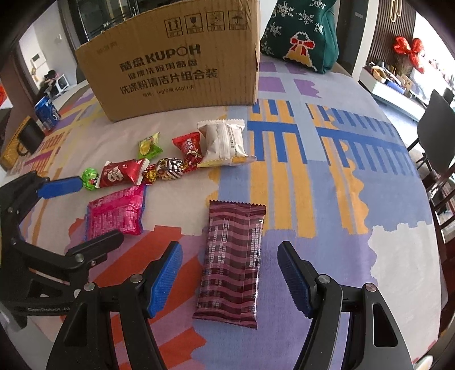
### Judging by the image, how wide do you think the dark striped bar packet @ (x=233, y=256) is? Tell me briefly.
Maybe 4.0 centimetres.

### farther from camera: the white cake packet @ (x=225, y=139) or the dark striped bar packet @ (x=233, y=256)? Answer in a sentence.
It would be the white cake packet.

### How distant is the white cake packet @ (x=225, y=139) from the dark striped bar packet @ (x=233, y=256)? Answer in a sentence.
The distance is about 9.6 centimetres.

